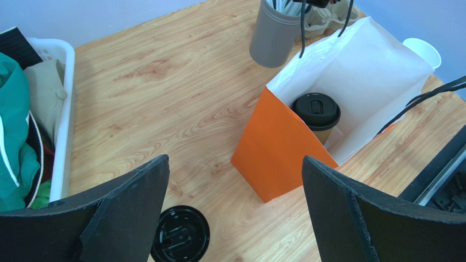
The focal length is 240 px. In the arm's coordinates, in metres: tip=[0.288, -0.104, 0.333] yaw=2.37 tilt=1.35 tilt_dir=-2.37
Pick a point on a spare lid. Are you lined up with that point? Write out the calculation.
Spare lid: at (180, 240)
Going straight down, the gripper lands at: (215, 222)
Error right in the picture: about -0.054 m
Error up in the picture: about -0.035 m
Picture right, in the arm's axes = (cos(yaw), sin(yaw)) = (cos(2.37), sin(2.37)) = (-0.717, 0.697)
Picture up, in the arm's axes = (-sin(yaw), cos(yaw)) = (-0.697, -0.717)
Move = error right * picture right + error up * picture up = -0.054 * (-0.717, 0.697) + (-0.035) * (-0.697, -0.717) = (0.063, -0.013) m
Goal = tip + move = (0.288, -0.104) + (0.063, -0.013) = (0.351, -0.117) m
Length of the move = sqrt(0.063^2 + (-0.013)^2) = 0.064 m
Lined up (within 0.02 m)? 0.064 >= 0.02, so no
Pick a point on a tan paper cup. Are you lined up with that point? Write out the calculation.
Tan paper cup: at (323, 131)
Going straight down, the gripper lands at: (215, 222)
Error right in the picture: about 0.182 m
Error up in the picture: about 0.145 m
Picture right, in the arm's axes = (cos(yaw), sin(yaw)) = (cos(2.37), sin(2.37)) = (-0.717, 0.697)
Picture up, in the arm's axes = (-sin(yaw), cos(yaw)) = (-0.697, -0.717)
Move = error right * picture right + error up * picture up = 0.182 * (-0.717, 0.697) + 0.145 * (-0.697, -0.717) = (-0.232, 0.023) m
Goal = tip + move = (0.288, -0.104) + (-0.232, 0.023) = (0.056, -0.081) m
Length of the move = sqrt((-0.232)^2 + 0.023^2) = 0.233 m
Lined up (within 0.02 m)? 0.233 >= 0.02, so no
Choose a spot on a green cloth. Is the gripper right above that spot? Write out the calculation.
Green cloth: at (13, 108)
Going straight down, the gripper lands at: (215, 222)
Error right in the picture: about -0.278 m
Error up in the picture: about 0.116 m
Picture right, in the arm's axes = (cos(yaw), sin(yaw)) = (cos(2.37), sin(2.37)) = (-0.717, 0.697)
Picture up, in the arm's axes = (-sin(yaw), cos(yaw)) = (-0.697, -0.717)
Move = error right * picture right + error up * picture up = -0.278 * (-0.717, 0.697) + 0.116 * (-0.697, -0.717) = (0.118, -0.277) m
Goal = tip + move = (0.288, -0.104) + (0.118, -0.277) = (0.406, -0.381) m
Length of the move = sqrt(0.118^2 + (-0.277)^2) = 0.301 m
Lined up (within 0.02 m)? 0.301 >= 0.02, so no
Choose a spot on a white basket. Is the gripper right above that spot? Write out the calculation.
White basket: at (68, 98)
Going straight down, the gripper lands at: (215, 222)
Error right in the picture: about -0.251 m
Error up in the picture: about 0.170 m
Picture right, in the arm's axes = (cos(yaw), sin(yaw)) = (cos(2.37), sin(2.37)) = (-0.717, 0.697)
Picture up, in the arm's axes = (-sin(yaw), cos(yaw)) = (-0.697, -0.717)
Move = error right * picture right + error up * picture up = -0.251 * (-0.717, 0.697) + 0.170 * (-0.697, -0.717) = (0.061, -0.297) m
Goal = tip + move = (0.288, -0.104) + (0.061, -0.297) = (0.349, -0.401) m
Length of the move = sqrt(0.061^2 + (-0.297)^2) = 0.303 m
Lined up (within 0.02 m)? 0.303 >= 0.02, so no
